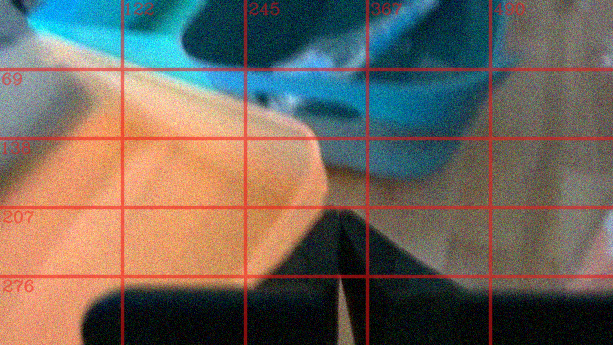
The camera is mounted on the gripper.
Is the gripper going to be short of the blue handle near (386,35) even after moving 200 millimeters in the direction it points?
nope
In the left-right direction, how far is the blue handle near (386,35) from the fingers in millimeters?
38 millimeters to the right
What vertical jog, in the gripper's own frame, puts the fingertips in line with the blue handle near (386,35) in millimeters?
71 millimeters up
